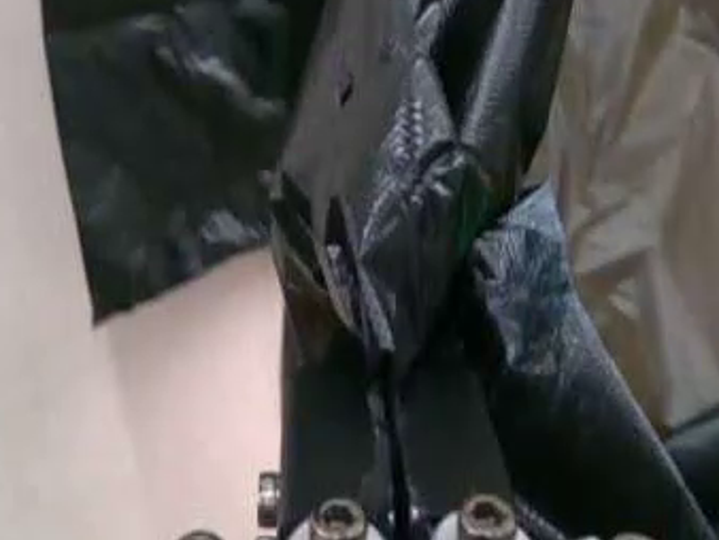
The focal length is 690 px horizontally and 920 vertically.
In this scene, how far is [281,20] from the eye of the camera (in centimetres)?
44.3

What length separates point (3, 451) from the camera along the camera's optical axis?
44.7 cm

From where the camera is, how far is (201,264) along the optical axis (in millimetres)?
435

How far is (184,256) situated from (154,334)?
2.82 inches

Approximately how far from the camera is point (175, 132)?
40.6 centimetres

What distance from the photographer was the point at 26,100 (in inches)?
16.08

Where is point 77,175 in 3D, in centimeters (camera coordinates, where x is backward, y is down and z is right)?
(-36.0, -3.8, -15.1)

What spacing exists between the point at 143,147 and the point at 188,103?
36 mm

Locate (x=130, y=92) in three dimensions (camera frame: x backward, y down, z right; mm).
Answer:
(-379, -73, -127)

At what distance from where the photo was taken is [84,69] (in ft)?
1.167

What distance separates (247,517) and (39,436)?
0.167 metres

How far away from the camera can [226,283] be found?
1.599 ft

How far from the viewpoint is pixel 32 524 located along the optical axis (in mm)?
467

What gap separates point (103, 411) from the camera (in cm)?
47.0

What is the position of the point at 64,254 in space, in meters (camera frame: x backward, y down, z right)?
(-0.436, -0.008, -0.192)

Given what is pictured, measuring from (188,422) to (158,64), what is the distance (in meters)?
0.204
